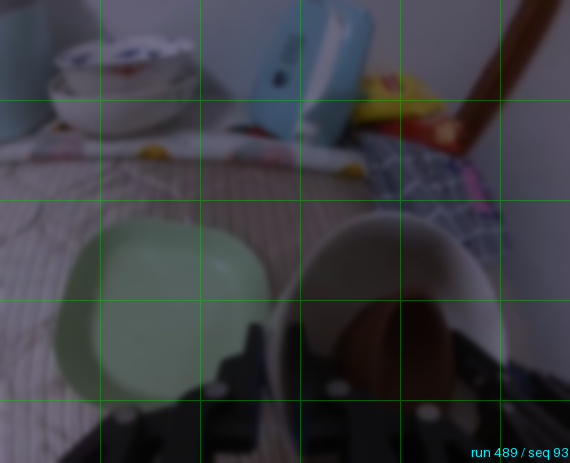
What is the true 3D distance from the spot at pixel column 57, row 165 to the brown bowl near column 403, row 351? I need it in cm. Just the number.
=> 37.2
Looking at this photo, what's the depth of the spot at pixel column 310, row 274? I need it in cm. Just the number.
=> 10.6
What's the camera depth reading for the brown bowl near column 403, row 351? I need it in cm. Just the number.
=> 12.3
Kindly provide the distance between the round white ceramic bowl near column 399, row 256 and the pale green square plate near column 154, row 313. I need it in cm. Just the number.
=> 16.8
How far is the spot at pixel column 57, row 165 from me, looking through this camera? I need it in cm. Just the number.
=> 25.9
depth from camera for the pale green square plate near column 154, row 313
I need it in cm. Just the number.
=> 19.4
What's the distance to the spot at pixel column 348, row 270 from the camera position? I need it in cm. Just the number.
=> 12.6
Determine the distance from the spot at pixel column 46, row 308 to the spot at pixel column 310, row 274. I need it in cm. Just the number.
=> 21.4
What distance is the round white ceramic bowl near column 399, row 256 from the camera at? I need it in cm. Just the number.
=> 13.5
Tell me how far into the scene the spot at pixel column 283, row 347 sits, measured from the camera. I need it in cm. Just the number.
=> 9.2
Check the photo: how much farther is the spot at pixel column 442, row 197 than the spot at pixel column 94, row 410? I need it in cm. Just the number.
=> 23.3
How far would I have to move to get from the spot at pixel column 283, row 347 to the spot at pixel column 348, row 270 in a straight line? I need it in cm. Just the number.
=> 5.0
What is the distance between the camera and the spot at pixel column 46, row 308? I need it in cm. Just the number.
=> 17.2
